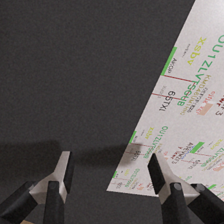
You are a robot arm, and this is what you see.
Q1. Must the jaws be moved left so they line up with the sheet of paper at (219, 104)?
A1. no

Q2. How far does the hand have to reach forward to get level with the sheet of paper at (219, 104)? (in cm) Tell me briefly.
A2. 1.4 cm more.

